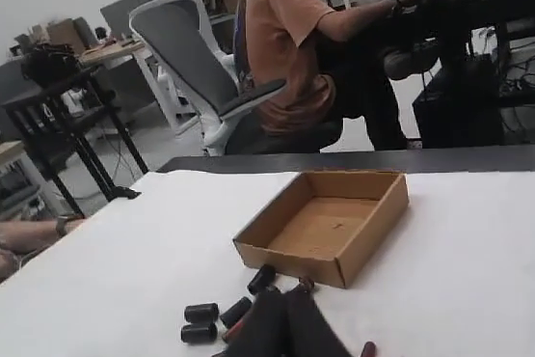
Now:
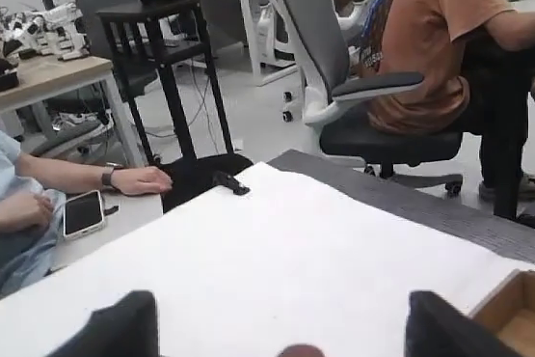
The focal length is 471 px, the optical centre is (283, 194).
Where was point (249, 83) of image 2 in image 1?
[168, 135]
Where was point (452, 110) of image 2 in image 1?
[324, 102]
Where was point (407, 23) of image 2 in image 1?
[262, 42]
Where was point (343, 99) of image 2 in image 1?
[229, 117]
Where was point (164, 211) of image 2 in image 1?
hidden
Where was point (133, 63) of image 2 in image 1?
[47, 141]
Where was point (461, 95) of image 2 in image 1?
[327, 88]
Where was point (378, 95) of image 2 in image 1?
[255, 105]
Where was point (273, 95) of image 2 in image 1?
[192, 139]
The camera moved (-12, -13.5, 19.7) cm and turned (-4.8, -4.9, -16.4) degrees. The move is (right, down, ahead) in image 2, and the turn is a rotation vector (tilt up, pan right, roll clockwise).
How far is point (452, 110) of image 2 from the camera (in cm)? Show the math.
Match in image 1: (324, 102)
Lens distortion: small
Corrected for the turn = (324, 102) rotated by (4.8, 4.9, 16.4) degrees = (397, 81)
Disparity in x = 397 - 452 = -55 px
Pixels from centre = 397 - 283 = 114 px
Depth = (focal length · move right - pixels from centre · move ahead) / disparity = (471 · (-12) - 114 · 19.7) / (-55) = (-5652 - 2245.8) / (-55) = -7897.8 / (-55) = 143.6 cm
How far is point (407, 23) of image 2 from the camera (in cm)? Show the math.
Match in image 1: (262, 42)
Lens distortion: small
Corrected for the turn = (262, 42) rotated by (4.8, 4.9, 16.4) degrees = (353, 3)
Disparity in x = 353 - 407 = -54 px
Pixels from centre = 353 - 283 = 70 px
Depth = (focal length · move right - pixels from centre · move ahead) / disparity = (471 · (-12) - 70 · 19.7) / (-54) = (-5652 - 1379) / (-54) = -7031 / (-54) = 130.2 cm
